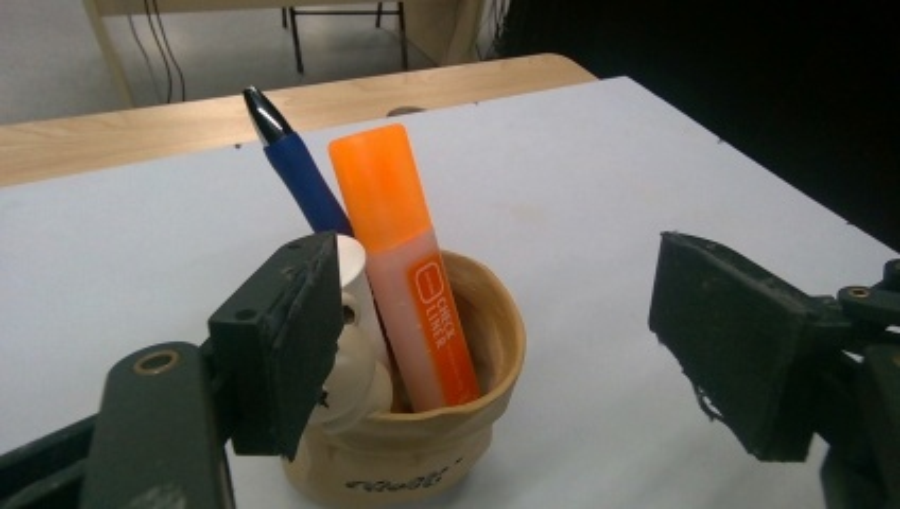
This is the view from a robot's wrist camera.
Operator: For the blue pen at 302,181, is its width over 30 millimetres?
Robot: No
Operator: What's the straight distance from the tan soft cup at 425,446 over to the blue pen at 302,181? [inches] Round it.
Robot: 3 inches
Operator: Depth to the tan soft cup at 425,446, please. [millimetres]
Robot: 136 millimetres
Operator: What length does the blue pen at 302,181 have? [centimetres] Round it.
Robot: 5 centimetres
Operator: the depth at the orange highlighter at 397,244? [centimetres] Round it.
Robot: 14 centimetres
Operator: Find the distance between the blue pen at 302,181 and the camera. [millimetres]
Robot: 137 millimetres
